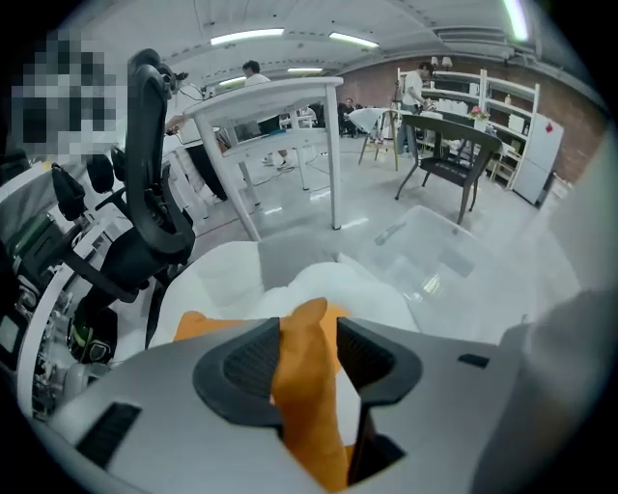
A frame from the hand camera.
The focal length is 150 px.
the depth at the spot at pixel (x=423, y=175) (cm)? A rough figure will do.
The depth is 143 cm.

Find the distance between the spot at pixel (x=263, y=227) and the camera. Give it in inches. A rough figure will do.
The camera is 43 in from the spot at pixel (x=263, y=227).

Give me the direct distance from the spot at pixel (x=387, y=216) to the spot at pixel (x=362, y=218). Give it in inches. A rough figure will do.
Close to 8 in.

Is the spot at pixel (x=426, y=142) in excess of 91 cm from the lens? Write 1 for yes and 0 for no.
1

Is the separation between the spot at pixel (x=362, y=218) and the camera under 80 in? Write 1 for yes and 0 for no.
1

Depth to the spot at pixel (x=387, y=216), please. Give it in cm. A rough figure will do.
I'd say 97 cm.

